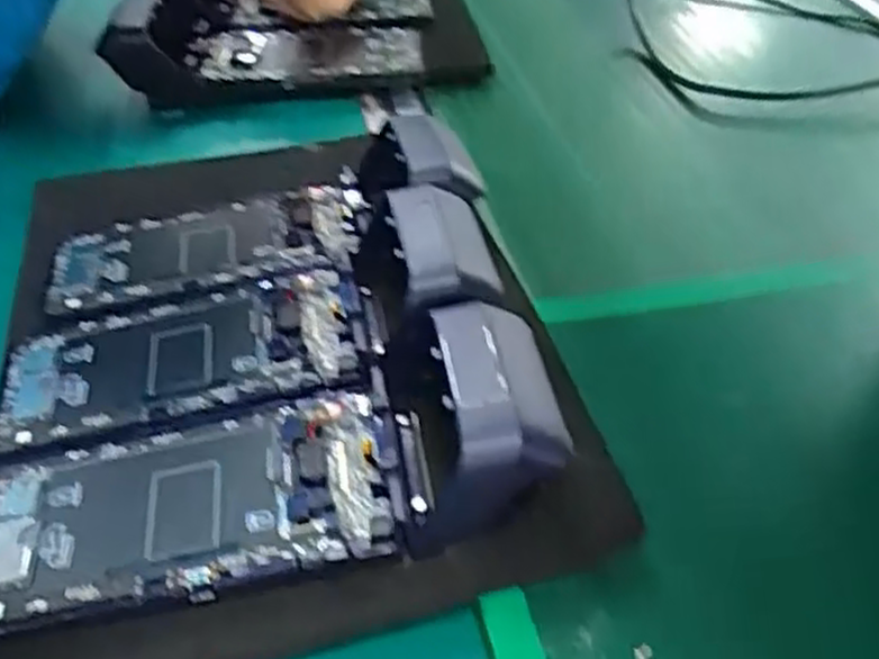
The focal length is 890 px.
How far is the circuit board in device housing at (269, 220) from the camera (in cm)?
45.1
